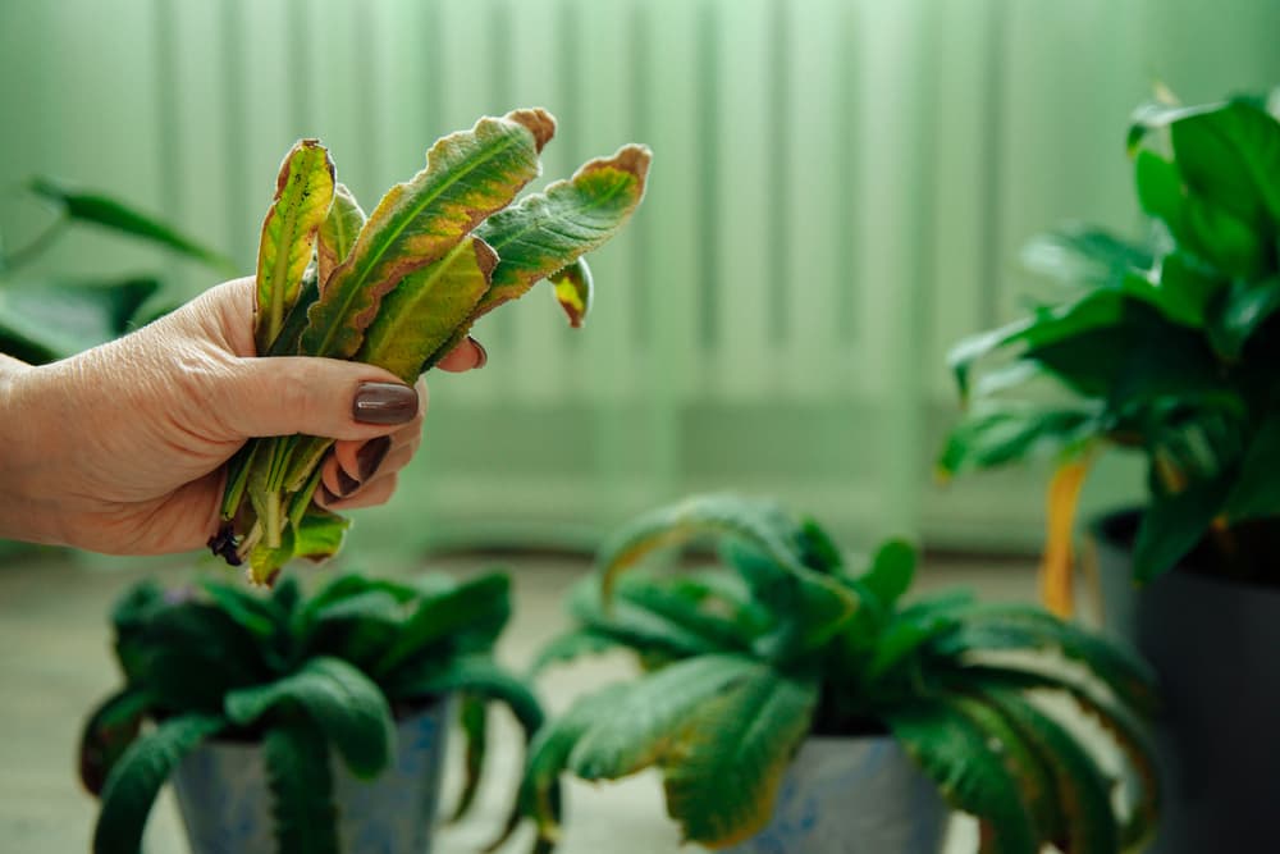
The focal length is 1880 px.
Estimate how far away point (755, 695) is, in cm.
89.2
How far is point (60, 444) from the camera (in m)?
0.673
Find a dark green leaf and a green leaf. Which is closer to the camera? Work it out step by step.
Dark green leaf: pixel (127, 220), depth ~ 107.2 cm
Green leaf: pixel (424, 223), depth ~ 59.2 cm
Compare the depths: 59.2 < 107.2
Closer to the camera: green leaf
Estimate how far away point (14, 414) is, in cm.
67.3
